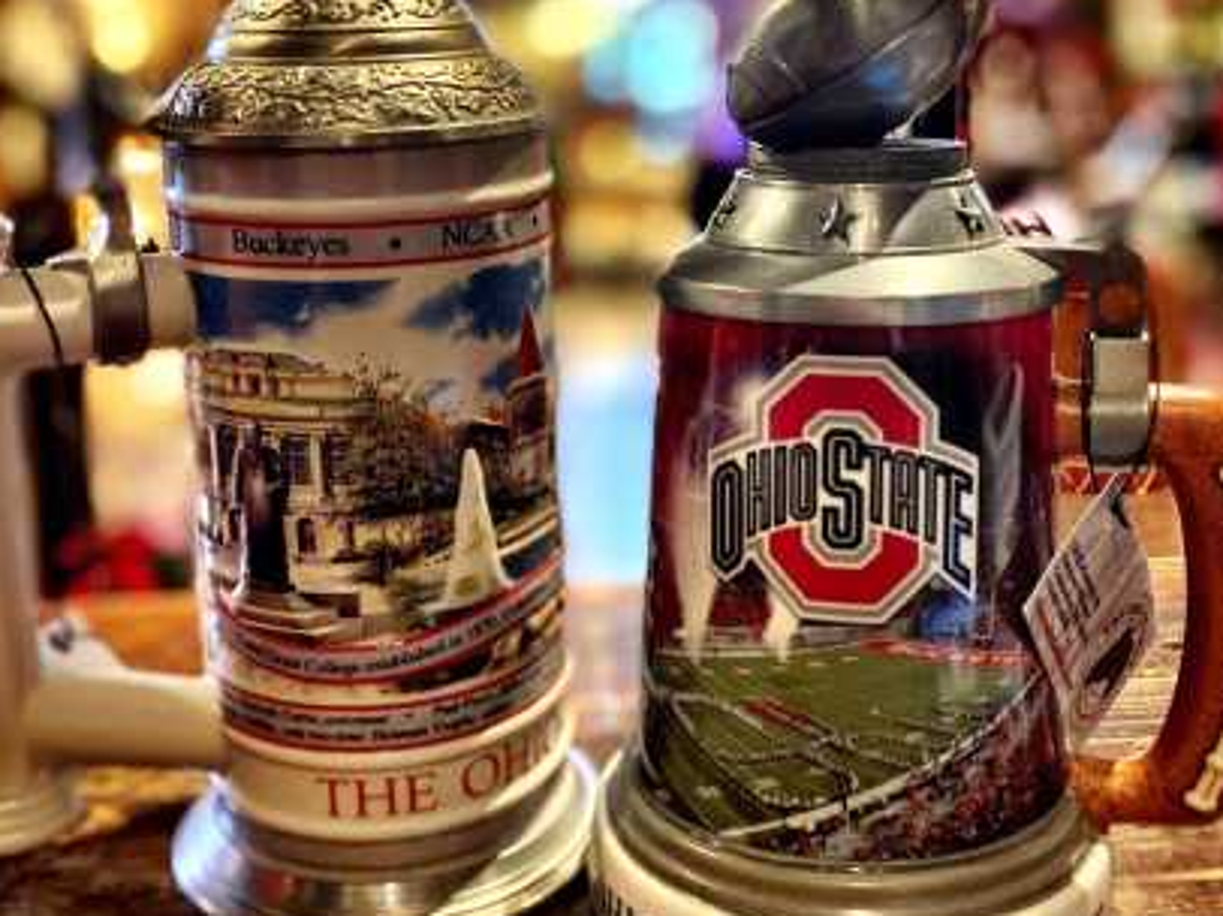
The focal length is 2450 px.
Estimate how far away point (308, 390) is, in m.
0.539
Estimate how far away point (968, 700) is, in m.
0.515
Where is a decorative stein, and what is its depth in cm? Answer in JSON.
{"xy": [899, 552], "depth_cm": 50.8}
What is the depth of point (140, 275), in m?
0.547
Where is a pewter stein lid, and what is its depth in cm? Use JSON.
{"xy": [347, 70], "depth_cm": 53.4}
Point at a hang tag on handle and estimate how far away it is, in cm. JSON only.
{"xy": [1094, 613], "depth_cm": 53.7}
